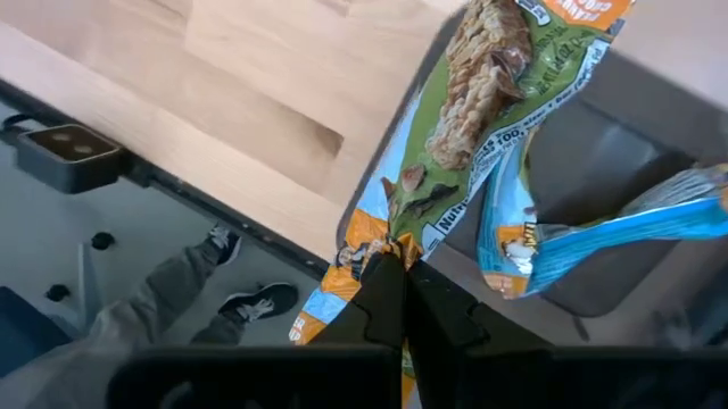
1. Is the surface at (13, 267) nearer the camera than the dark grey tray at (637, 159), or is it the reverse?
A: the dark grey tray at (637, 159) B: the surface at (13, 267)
A
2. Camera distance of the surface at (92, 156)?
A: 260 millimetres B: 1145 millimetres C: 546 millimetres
A
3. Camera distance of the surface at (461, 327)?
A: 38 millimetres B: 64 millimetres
B
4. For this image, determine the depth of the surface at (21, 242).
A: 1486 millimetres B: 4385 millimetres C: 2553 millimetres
A
